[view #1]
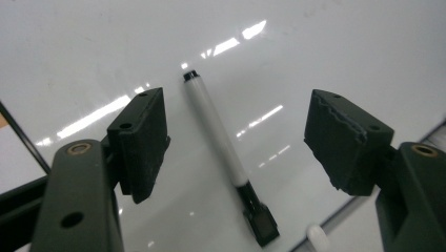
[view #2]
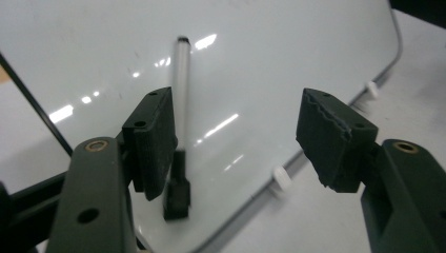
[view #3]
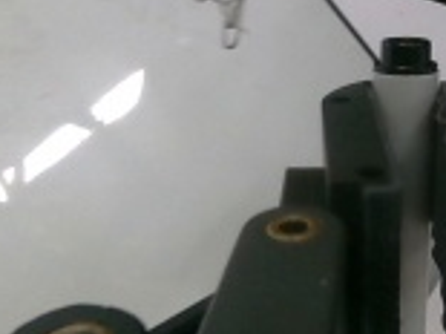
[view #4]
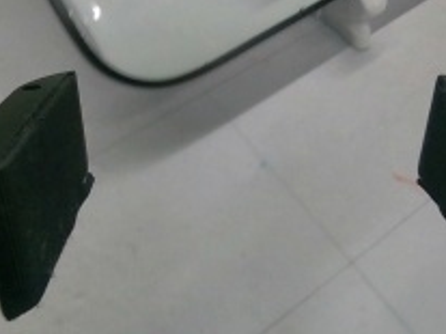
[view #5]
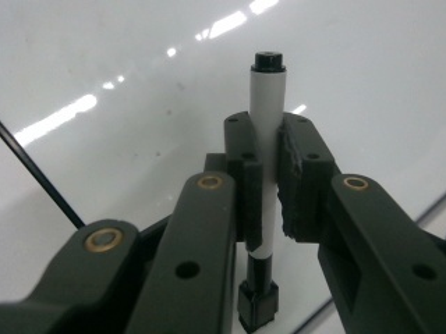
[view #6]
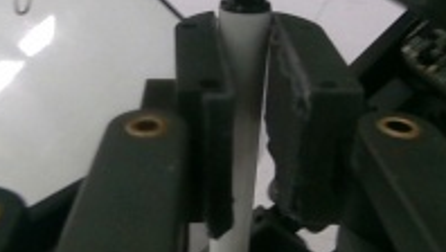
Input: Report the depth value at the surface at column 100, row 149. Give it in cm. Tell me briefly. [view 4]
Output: Close to 19.2 centimeters.
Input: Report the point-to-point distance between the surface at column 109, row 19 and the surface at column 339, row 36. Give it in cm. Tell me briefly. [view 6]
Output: ~17.8 centimeters
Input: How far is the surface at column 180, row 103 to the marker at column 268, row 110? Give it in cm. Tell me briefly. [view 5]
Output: About 4.3 centimeters.
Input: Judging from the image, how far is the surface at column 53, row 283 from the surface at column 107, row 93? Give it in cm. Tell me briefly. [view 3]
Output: Estimated: 6.7 centimeters.
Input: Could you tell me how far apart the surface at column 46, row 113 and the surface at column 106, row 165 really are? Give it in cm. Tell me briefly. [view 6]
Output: Close to 15.1 centimeters.
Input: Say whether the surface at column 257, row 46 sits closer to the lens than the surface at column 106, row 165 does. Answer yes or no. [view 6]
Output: no
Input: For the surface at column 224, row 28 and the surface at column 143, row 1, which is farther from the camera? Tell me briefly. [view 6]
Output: The farther one is the surface at column 143, row 1.
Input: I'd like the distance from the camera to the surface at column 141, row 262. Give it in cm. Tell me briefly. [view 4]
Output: The depth is 16.9 centimeters.
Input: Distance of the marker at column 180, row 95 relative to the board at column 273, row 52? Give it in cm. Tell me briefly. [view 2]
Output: Somewhere around 9.5 centimeters.
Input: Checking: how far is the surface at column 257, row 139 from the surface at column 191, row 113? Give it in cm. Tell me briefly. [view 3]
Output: approx 2.7 centimeters
